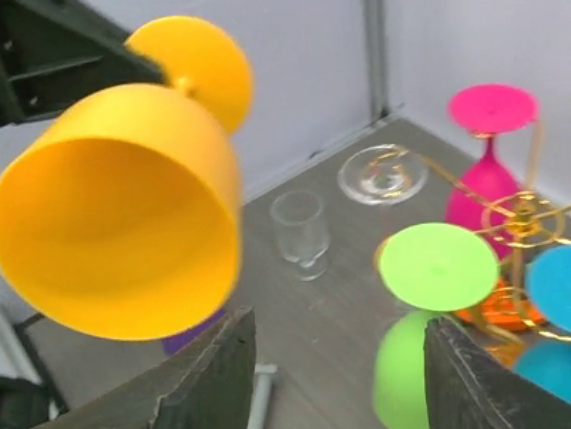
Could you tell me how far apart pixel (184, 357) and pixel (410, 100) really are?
Close to 41.1 inches.

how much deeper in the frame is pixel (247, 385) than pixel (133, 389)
1.8 inches, approximately.

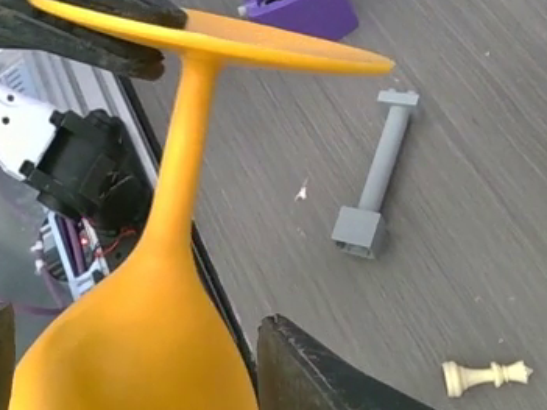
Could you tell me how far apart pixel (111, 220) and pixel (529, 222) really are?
Close to 13.7 inches.

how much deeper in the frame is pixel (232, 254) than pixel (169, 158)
18.1 inches, approximately.

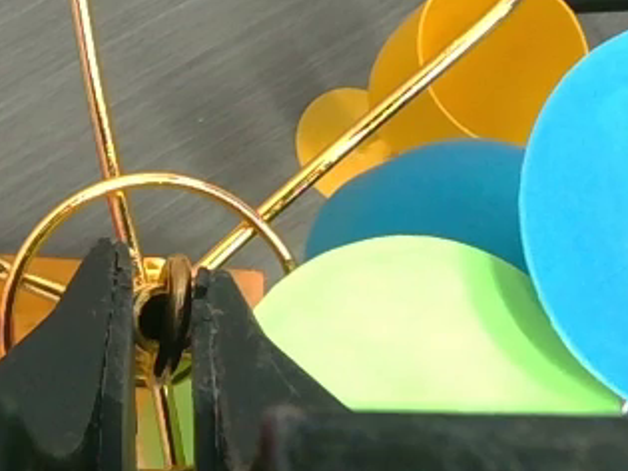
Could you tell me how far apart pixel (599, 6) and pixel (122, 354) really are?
Close to 18.8 inches.

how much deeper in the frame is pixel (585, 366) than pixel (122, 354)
2.4 inches, approximately.

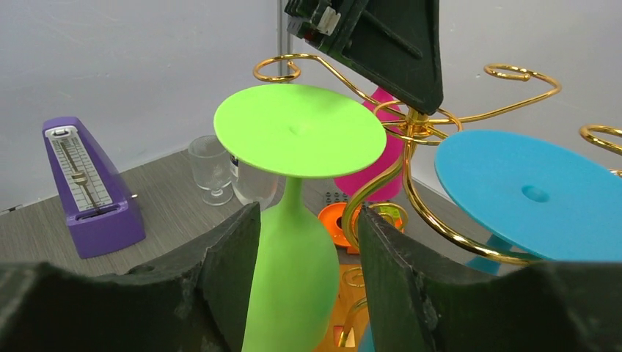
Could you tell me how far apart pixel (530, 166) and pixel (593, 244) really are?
Close to 1.6 inches.

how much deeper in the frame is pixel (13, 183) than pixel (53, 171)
6.9 inches, approximately.

